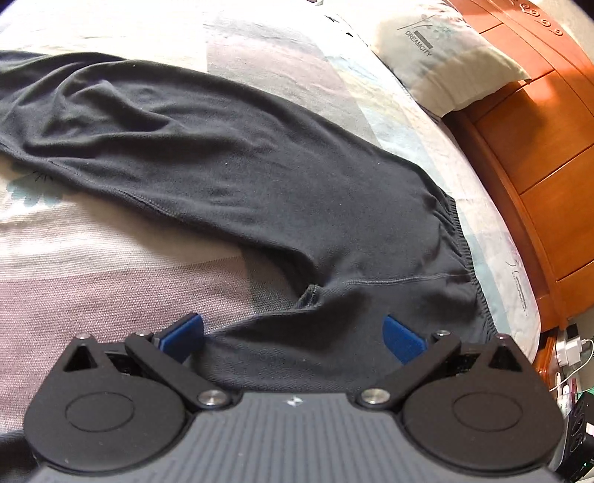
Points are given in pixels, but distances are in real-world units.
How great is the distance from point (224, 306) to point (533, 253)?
779 millimetres

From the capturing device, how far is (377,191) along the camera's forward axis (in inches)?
11.25

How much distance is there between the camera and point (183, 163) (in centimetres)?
18.5

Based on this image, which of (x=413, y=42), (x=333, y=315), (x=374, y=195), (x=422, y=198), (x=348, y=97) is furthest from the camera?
(x=413, y=42)

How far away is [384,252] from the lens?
247 millimetres

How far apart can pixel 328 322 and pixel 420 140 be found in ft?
1.520

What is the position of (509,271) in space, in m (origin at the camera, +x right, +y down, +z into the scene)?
(0.440, 0.038, 0.443)

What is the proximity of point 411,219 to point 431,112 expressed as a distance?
53.2cm

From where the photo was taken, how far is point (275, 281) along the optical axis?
0.600 ft

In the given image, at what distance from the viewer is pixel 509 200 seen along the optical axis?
583mm

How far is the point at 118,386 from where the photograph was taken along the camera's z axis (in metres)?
0.058

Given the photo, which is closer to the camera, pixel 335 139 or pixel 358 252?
pixel 358 252

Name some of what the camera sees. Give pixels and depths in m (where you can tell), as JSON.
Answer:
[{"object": "pillow", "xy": [446, 55], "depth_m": 0.504}, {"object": "wooden headboard", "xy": [549, 123]}]

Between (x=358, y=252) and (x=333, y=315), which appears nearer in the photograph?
(x=333, y=315)

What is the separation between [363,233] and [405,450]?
21.2 centimetres

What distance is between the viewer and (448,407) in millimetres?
52

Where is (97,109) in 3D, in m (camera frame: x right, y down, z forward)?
(-0.163, -0.118, 0.162)

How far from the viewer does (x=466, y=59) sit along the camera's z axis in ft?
1.576
